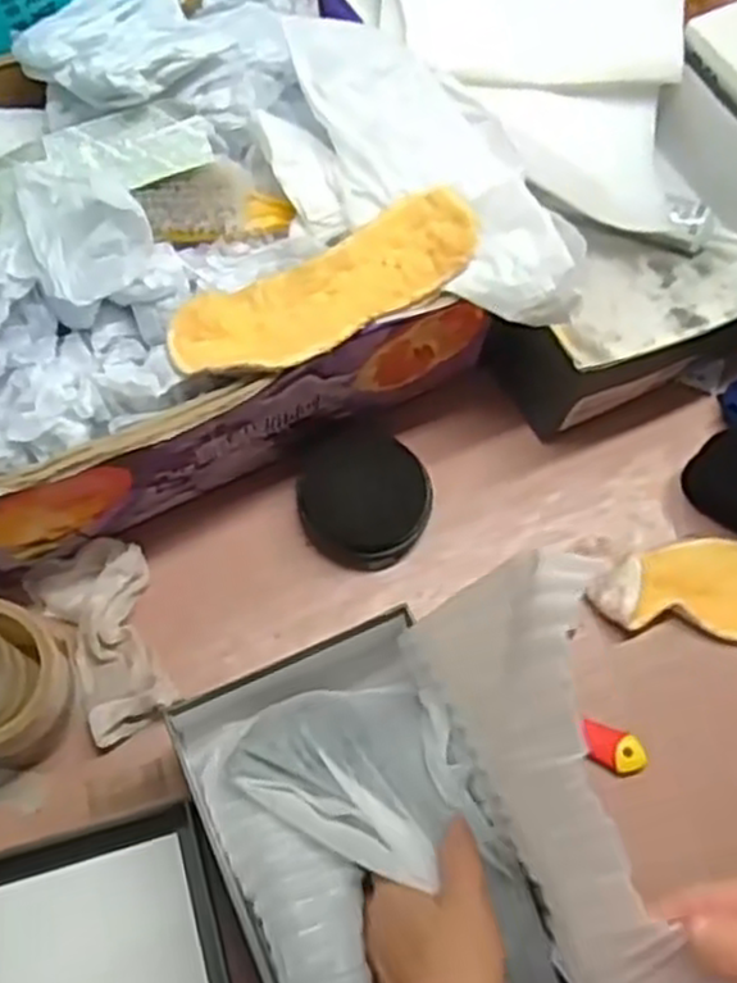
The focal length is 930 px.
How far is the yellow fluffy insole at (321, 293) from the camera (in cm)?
56.4
